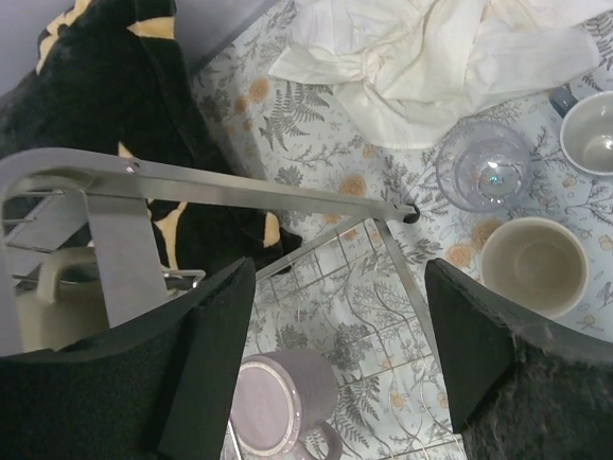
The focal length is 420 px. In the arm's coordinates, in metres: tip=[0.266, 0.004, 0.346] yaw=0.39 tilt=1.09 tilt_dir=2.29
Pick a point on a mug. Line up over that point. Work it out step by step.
Mug: pixel (535, 263)
Spot straight below the gripper: (491, 261)
Gap right in the image ≈ 0.026 m
Gap up in the image ≈ -0.002 m
Image right, in the arm's axes = (cos(yaw), sin(yaw)) = (cos(0.39), sin(0.39)) = (0.925, 0.380)
Image up, in the arm's axes = (-sin(yaw), cos(yaw)) = (-0.380, 0.925)
Move = gap right × image right + gap up × image up = 0.026 × (0.925, 0.380) + (-0.002) × (-0.380, 0.925) = (0.025, 0.008) m
Target = tip + move = (0.266, 0.004) + (0.025, 0.008) = (0.291, 0.012) m
Length of the move = √(0.025² + 0.008²) = 0.026 m
Lined up to begin with (within 0.02 m)? 0.026 ≥ 0.02, so no
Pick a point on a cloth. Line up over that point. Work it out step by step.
Cloth: pixel (424, 38)
Spot straight below the gripper: (491, 261)
Gap right in the image ≈ -0.065 m
Gap up in the image ≈ 0.237 m
Image right, in the arm's axes = (cos(yaw), sin(yaw)) = (cos(0.39), sin(0.39)) = (0.925, 0.380)
Image up, in the arm's axes = (-sin(yaw), cos(yaw)) = (-0.380, 0.925)
Move = gap right × image right + gap up × image up = -0.065 × (0.925, 0.380) + 0.237 × (-0.380, 0.925) = (-0.150, 0.195) m
Target = tip + move = (0.266, 0.004) + (-0.150, 0.195) = (0.116, 0.199) m
Length of the move = √((-0.150)² + 0.195²) = 0.246 m
Lined up to begin with (within 0.02 m)? 0.246 ≥ 0.02, so no
